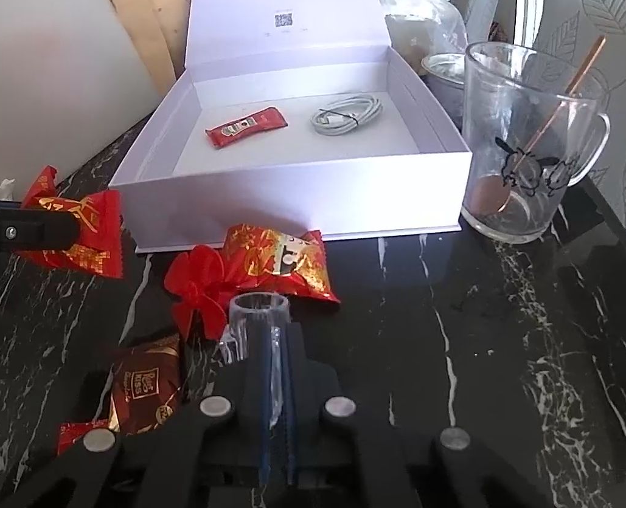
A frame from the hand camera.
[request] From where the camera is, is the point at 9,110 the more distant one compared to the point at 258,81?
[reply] nope
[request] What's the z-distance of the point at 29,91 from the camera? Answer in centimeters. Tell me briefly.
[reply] Maybe 27.1 cm.
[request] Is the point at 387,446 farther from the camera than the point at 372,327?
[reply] nope
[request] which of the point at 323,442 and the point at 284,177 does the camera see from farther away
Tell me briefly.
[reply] the point at 284,177
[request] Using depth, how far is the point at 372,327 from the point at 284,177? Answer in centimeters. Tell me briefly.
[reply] About 9.6 cm, straight-line.
